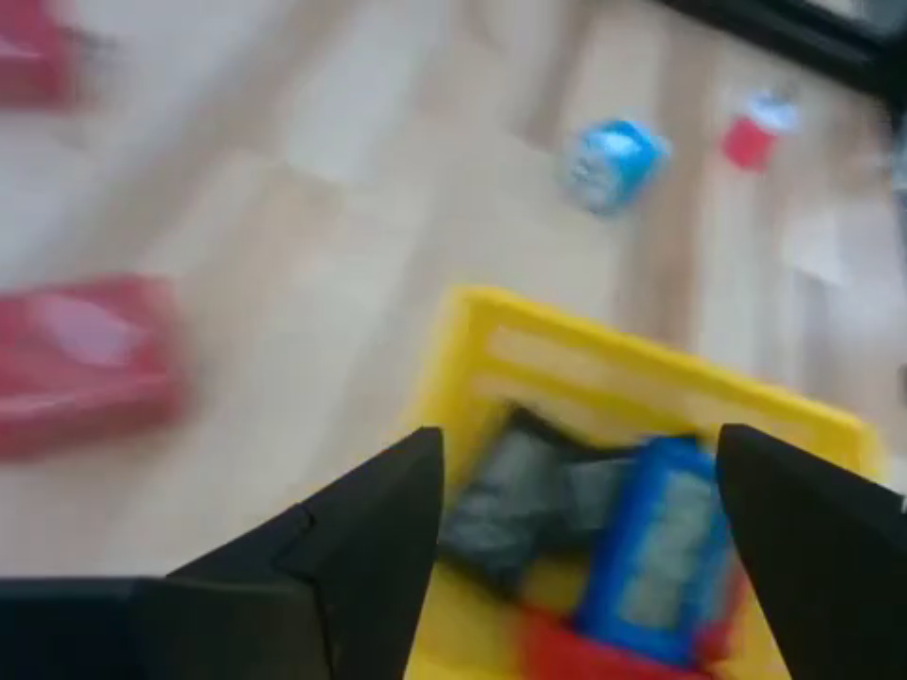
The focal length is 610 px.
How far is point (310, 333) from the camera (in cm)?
23.8
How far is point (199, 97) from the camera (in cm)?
28.5
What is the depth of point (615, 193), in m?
0.312
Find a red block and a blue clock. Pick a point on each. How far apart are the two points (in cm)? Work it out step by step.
Red block: pixel (61, 376), depth ~ 17.7 cm
Blue clock: pixel (662, 560), depth ~ 18.5 cm
Difference in the image plane ~ 18.6 cm
Depth difference = 18.5 - 17.7 = 0.8 cm
Straight-line distance = sqrt(difference in the image plane**2 + depth difference**2) = sqrt(18.6**2 + 0.8**2) = 18.6 cm
